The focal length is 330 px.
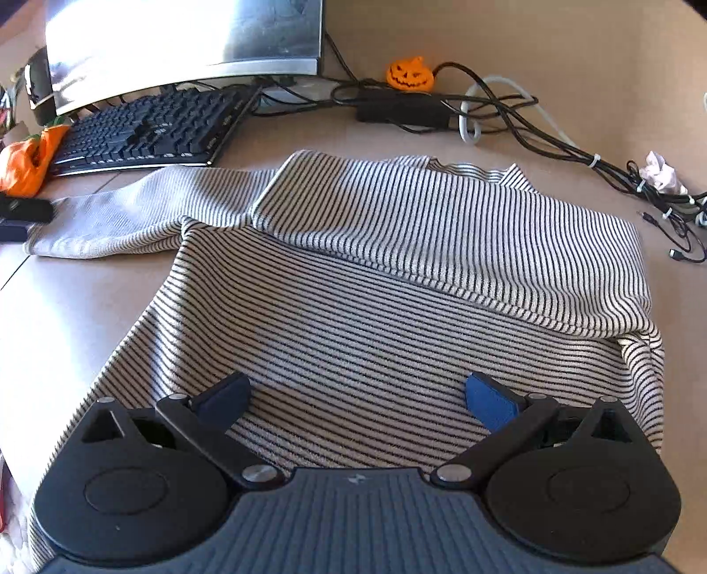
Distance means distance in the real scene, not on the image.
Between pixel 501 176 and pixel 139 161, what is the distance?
37.2 cm

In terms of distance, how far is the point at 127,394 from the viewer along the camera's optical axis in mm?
117

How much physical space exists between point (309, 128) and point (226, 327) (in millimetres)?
277

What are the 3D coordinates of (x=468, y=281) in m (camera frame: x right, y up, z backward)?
(0.059, 0.010, -0.170)

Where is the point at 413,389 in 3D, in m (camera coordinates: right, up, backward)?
(0.025, -0.041, -0.147)

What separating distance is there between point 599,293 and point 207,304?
8.68 inches

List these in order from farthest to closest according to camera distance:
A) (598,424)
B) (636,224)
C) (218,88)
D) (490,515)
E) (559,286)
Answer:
(218,88)
(636,224)
(559,286)
(598,424)
(490,515)

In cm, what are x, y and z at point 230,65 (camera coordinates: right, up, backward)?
(-12.4, 22.7, -24.1)

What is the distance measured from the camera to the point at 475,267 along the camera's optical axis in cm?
17.5

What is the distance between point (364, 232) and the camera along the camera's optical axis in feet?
0.640

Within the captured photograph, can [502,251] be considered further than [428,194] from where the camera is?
No

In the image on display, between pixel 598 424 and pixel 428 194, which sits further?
pixel 428 194

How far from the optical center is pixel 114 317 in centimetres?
18.2

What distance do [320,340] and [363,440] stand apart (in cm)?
5.4

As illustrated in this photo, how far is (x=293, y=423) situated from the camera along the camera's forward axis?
0.134 m

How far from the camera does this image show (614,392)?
0.140 meters

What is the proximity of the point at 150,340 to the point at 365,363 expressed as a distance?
104 millimetres

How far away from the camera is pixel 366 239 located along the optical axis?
0.626ft

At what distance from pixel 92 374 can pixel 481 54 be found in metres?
0.475

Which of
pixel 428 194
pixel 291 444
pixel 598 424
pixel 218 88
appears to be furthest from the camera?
pixel 218 88

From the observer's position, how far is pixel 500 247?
184mm

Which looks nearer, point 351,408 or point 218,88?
point 351,408

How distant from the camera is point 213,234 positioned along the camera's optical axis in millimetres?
181
